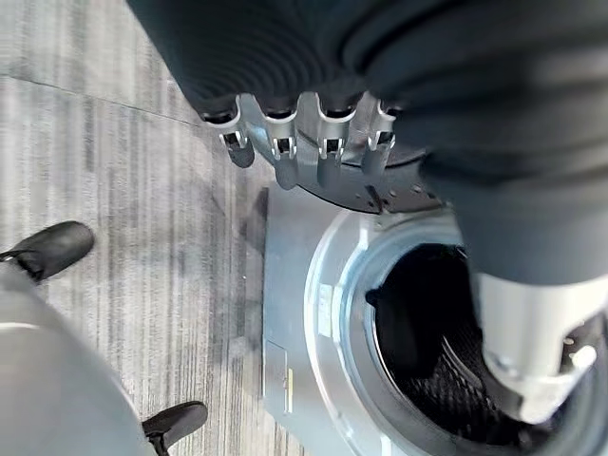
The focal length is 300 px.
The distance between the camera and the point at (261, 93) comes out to 3.2 in.
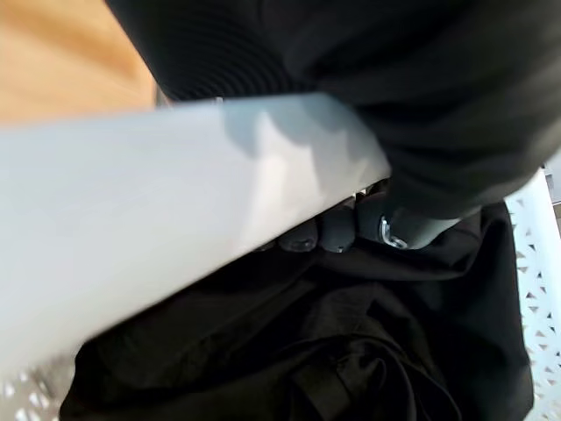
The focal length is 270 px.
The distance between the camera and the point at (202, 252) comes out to 2.6 in.
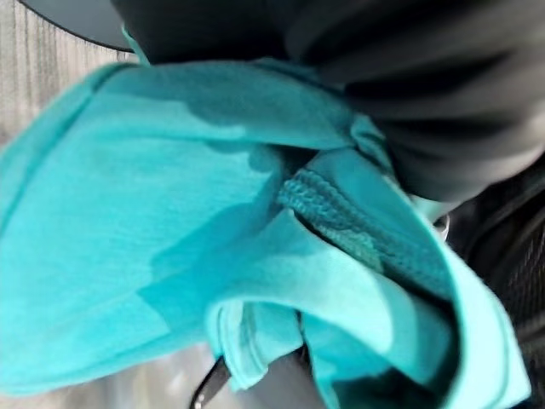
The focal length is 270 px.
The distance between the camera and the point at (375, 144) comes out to 3.1 in.
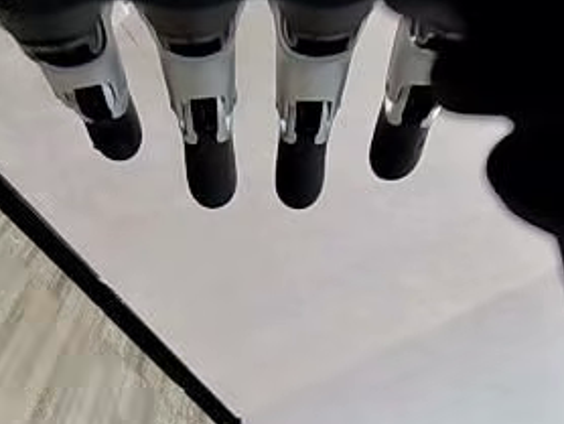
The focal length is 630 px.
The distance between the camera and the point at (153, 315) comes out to 41.4 in.
